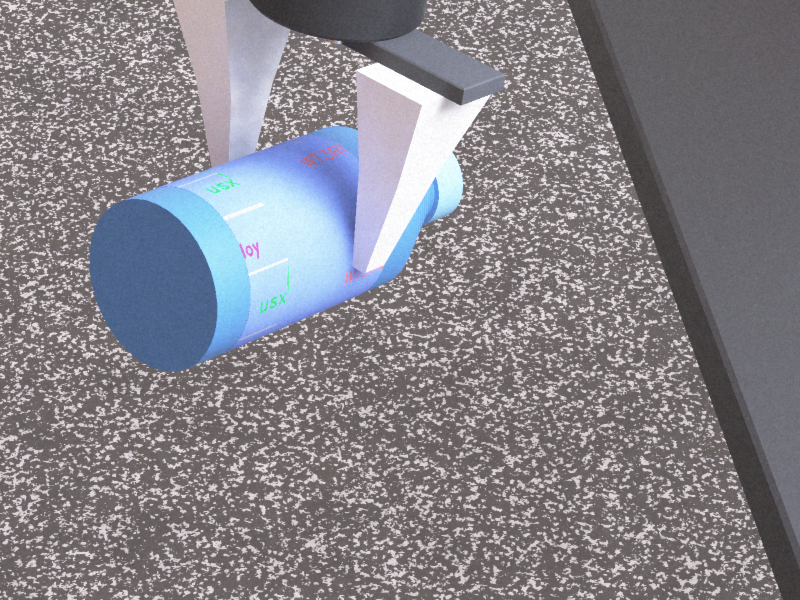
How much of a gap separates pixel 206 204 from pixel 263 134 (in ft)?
6.39

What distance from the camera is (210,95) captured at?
0.96m

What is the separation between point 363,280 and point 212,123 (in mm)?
73

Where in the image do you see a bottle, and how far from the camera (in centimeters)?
(243, 249), 90.9 centimeters

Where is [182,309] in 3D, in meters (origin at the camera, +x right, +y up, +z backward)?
(-0.068, -0.003, -0.912)

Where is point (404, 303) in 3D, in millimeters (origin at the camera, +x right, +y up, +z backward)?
(4, -3, -2639)

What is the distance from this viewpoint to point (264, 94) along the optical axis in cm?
96.9

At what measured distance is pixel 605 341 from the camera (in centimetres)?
260.0

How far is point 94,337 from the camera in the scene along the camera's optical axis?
2.59 meters

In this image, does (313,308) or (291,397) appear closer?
(313,308)

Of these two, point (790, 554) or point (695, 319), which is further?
point (695, 319)

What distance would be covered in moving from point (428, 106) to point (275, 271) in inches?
2.95

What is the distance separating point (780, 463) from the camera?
1.01 metres

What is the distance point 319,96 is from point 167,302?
6.579ft

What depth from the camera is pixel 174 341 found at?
91.9 cm

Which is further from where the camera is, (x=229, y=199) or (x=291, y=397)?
(x=291, y=397)

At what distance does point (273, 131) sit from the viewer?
2859 mm

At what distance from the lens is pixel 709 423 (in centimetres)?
251.1
